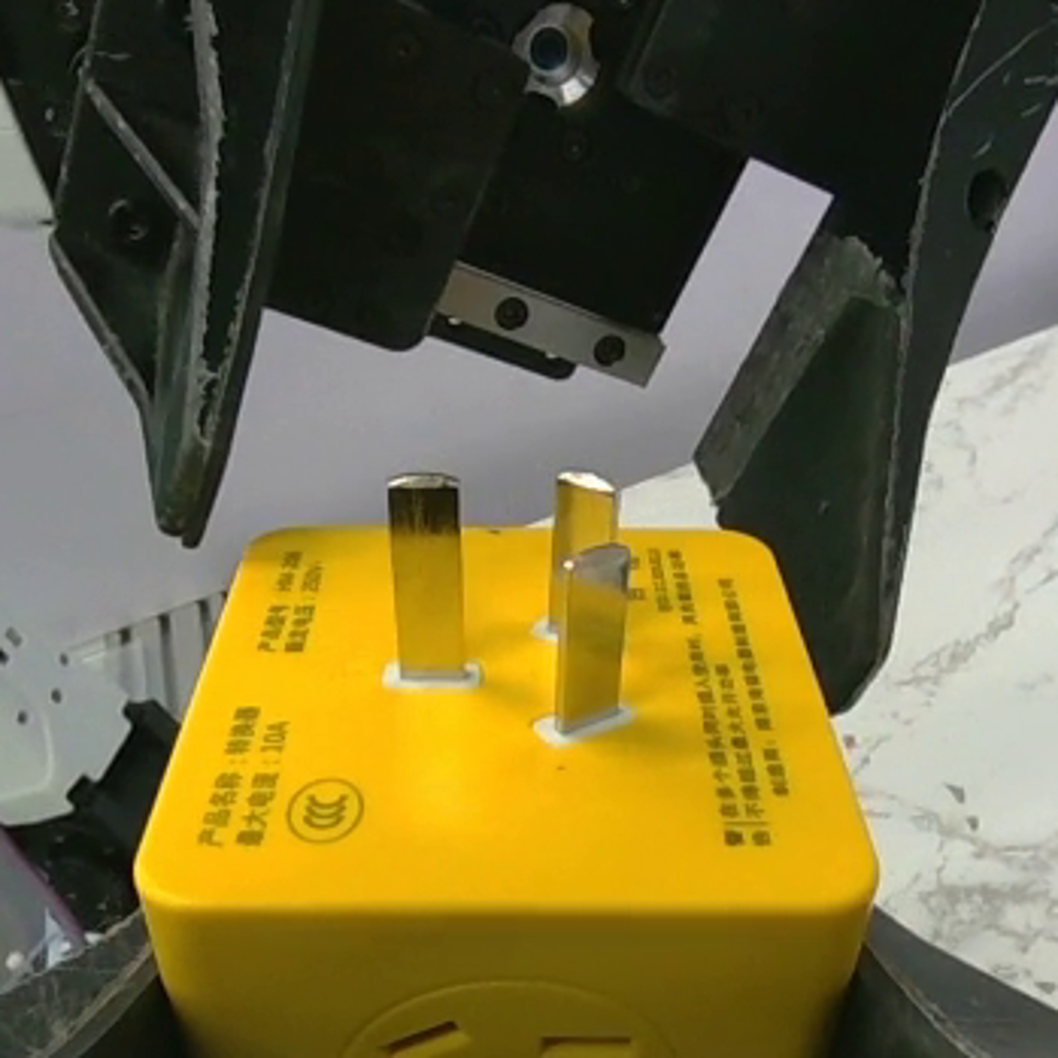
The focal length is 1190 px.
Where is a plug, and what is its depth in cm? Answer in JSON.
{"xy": [510, 865], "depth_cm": 9.3}
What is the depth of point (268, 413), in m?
0.788
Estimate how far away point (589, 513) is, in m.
0.108
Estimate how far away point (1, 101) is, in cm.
26.9
